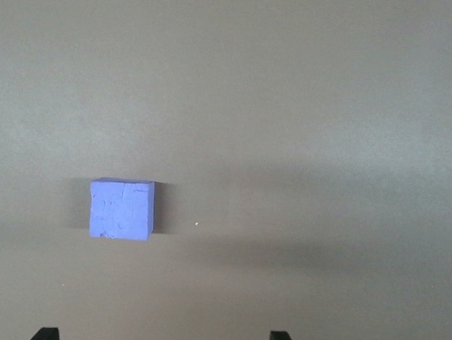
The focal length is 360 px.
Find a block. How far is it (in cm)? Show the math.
Position in the image: (122, 203)
Opposite edges: (121, 238), (123, 180)
Span in the image = √((123 - 121)² + (238 - 180)²) = 58 px
True span ≈ 6.1 cm
Distance from the camera = focal length × true span / span in the image = 360 × 6.1 / 58 = 37.9 cm
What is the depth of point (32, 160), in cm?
41.7
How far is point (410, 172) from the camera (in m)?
0.410
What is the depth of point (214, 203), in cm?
42.1
